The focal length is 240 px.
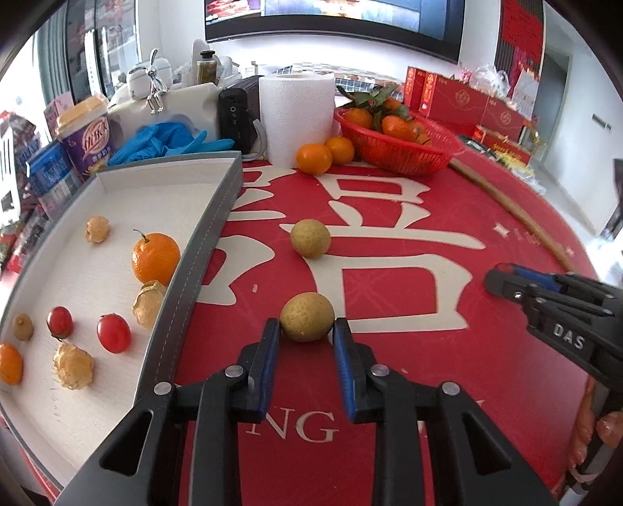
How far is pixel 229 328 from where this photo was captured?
129 mm

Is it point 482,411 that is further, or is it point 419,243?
point 419,243

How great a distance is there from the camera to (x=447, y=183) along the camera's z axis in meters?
0.24

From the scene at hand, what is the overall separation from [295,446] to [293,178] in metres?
0.22

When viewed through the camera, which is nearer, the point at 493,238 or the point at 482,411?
the point at 482,411

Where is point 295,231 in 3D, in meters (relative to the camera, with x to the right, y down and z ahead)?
(-0.007, -0.022, 0.153)

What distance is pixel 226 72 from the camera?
22.6 centimetres

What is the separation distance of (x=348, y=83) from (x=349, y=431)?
1.59m

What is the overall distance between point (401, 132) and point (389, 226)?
112mm

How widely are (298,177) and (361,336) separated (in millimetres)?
168

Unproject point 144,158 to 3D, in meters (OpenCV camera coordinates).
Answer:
(-0.181, -0.120, 0.203)

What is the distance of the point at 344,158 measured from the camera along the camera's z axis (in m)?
0.24

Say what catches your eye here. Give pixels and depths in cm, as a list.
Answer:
- bench (409,370): 11.5 cm
- white paper towel roll (296,117): 20.0 cm

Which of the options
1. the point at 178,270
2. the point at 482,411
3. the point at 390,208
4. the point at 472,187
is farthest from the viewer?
the point at 472,187

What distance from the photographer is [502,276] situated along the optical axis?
0.13 metres

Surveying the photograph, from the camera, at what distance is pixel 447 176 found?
0.849 ft

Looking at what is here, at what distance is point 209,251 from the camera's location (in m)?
0.15

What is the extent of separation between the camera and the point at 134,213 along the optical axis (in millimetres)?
188
